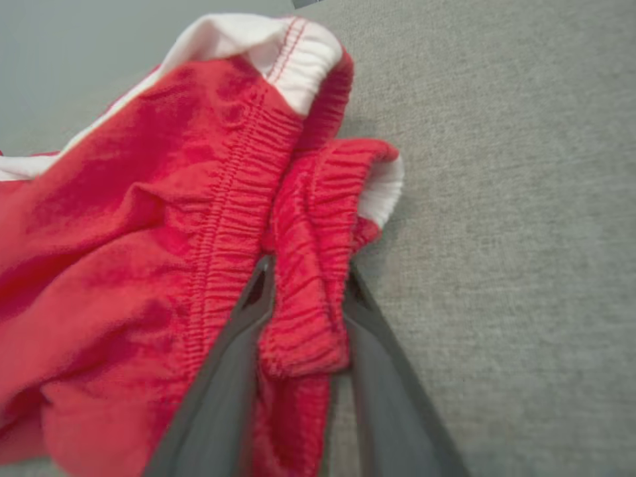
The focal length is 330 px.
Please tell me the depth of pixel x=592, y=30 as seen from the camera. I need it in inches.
4.7 in.
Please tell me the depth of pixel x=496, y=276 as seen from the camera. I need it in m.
0.085 m.
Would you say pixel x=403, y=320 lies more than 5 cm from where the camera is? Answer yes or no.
Yes.
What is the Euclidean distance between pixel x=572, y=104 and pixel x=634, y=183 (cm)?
3.4 cm.
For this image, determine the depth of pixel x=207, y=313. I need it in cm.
9.0 cm.
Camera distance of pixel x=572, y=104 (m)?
0.105 m.
